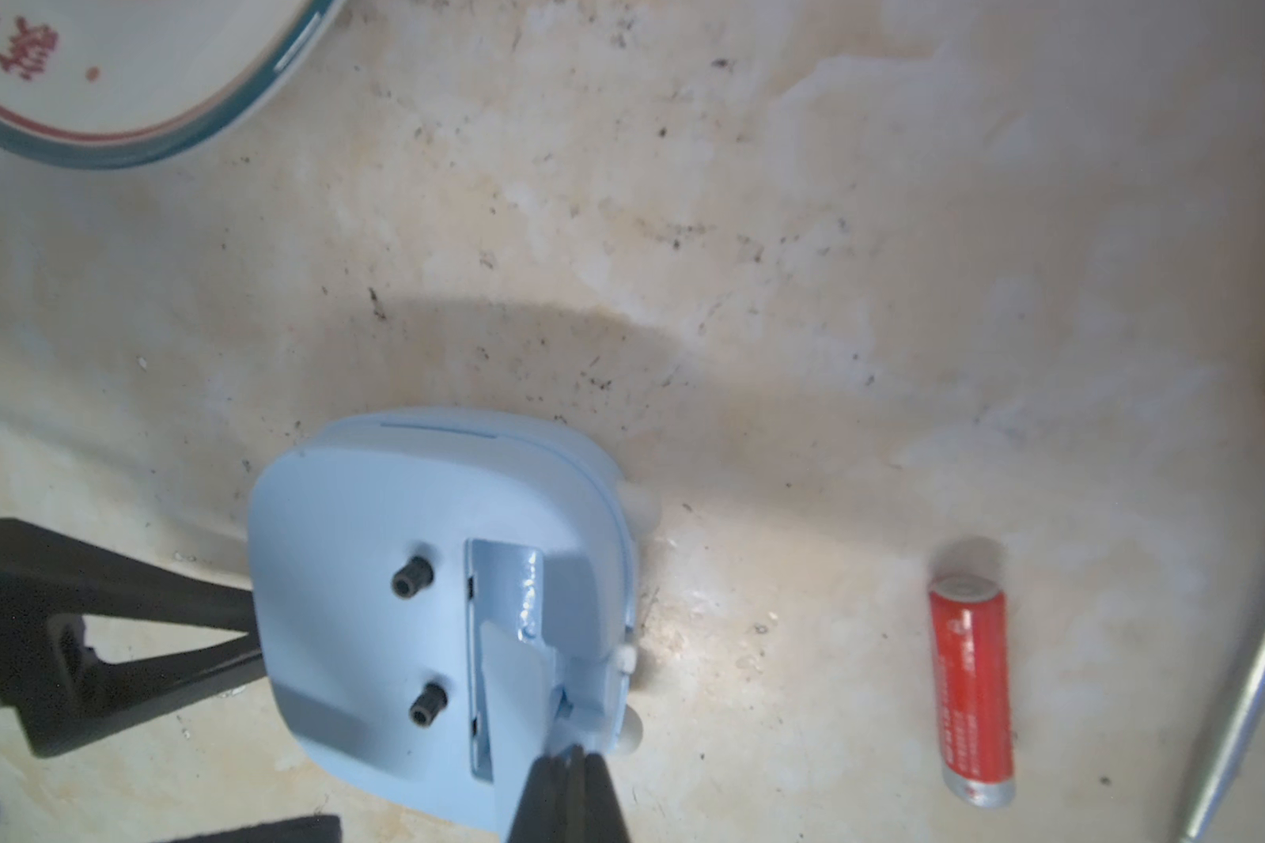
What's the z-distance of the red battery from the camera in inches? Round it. roughly 4 in
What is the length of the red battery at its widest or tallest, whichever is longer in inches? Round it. roughly 2 in
